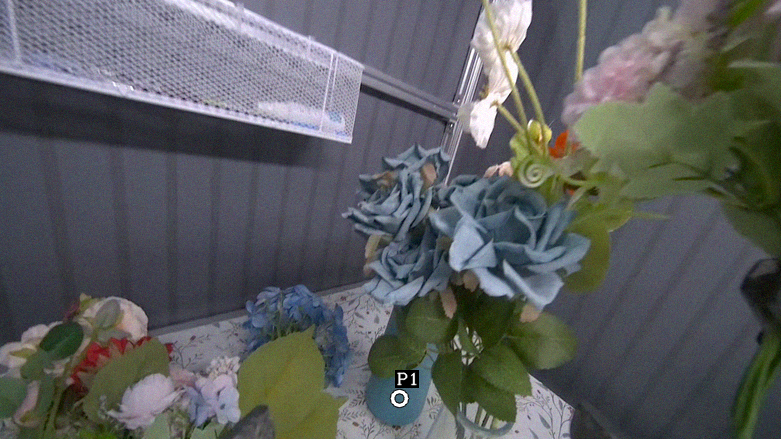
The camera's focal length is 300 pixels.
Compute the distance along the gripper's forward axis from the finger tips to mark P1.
about 24.3 centimetres
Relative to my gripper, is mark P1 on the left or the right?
left
